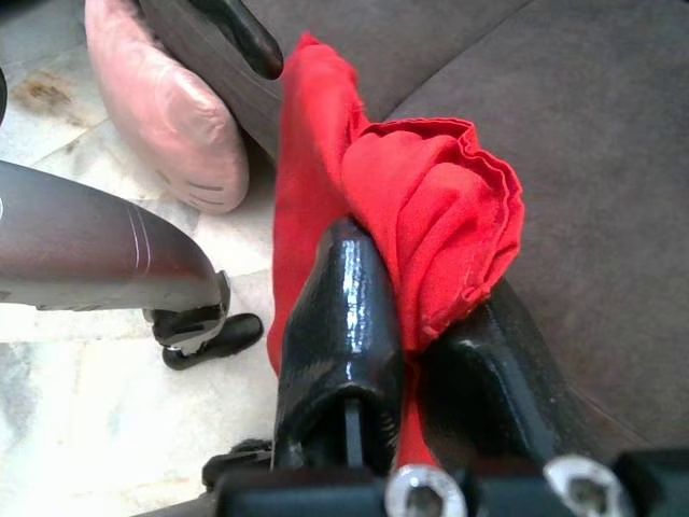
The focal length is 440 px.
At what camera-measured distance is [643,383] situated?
40.3cm

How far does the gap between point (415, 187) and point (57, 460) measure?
3.034ft

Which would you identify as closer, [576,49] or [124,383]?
[576,49]

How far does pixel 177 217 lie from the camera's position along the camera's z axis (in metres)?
0.899

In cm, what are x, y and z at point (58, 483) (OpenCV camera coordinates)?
(-48.3, 38.8, 73.6)

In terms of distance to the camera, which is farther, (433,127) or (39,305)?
(39,305)

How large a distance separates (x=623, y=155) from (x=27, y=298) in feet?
1.834

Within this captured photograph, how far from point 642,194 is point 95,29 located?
2.609ft

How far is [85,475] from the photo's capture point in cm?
73.8

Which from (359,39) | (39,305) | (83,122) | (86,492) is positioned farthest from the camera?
(83,122)

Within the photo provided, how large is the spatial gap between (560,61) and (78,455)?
963 mm

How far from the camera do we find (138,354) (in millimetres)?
815

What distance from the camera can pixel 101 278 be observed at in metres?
0.316

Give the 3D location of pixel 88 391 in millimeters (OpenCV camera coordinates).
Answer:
(-467, 252, 793)

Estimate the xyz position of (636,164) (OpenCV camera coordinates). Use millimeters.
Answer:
(313, -96, 463)

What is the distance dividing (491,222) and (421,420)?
32 mm

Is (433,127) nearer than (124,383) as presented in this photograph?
Yes

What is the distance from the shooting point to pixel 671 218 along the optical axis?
435mm

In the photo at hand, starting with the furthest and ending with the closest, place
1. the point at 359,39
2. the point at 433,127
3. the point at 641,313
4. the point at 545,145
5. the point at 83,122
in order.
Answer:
the point at 83,122
the point at 359,39
the point at 545,145
the point at 641,313
the point at 433,127

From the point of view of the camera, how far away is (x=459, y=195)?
0.065m

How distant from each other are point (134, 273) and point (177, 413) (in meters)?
0.524

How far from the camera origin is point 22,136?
92.3 centimetres

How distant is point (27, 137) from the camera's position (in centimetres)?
92.2
